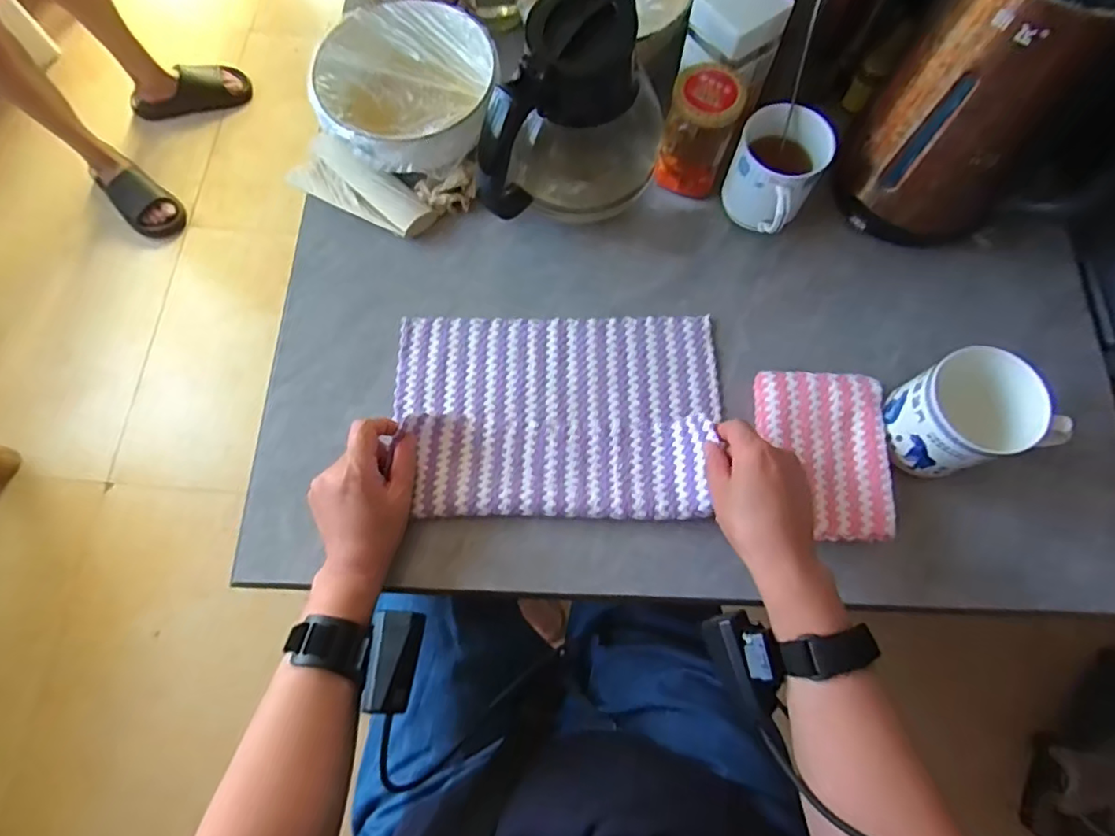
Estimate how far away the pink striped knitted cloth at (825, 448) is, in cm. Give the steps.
Edge pixels: (824, 373), (824, 541)
Physical size ~ 14.4 cm
Size in pixels = 541 - 373 = 168 px
Focal length ~ 580 px
Depth = focal length * physical size / size in pixels = 580 * 14.4 / 168 = 49.7 cm
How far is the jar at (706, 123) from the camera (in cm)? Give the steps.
Edge pixels: (718, 63), (675, 194)
Physical size ~ 13.1 cm
Size in pixels = sqrt((718 - 675)**2 + (194 - 63)**2) = 138 px
Depth = focal length * physical size / size in pixels = 580 * 13.1 / 138 = 55.1 cm
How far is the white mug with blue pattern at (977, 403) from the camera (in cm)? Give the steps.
Edge pixels: (884, 430), (1047, 386)
Physical size ~ 13.5 cm
Size in pixels = sqrt((1047 - 884)**2 + (430 - 386)**2) = 169 px
Depth = focal length * physical size / size in pixels = 580 * 13.5 / 169 = 46.3 cm
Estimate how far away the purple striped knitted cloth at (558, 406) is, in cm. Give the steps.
Edge pixels: (393, 418), (722, 414)
Physical size ~ 29.3 cm
Size in pixels = sqrt((722 - 393)**2 + (418 - 414)**2) = 329 px
Depth = focal length * physical size / size in pixels = 580 * 29.3 / 329 = 51.7 cm
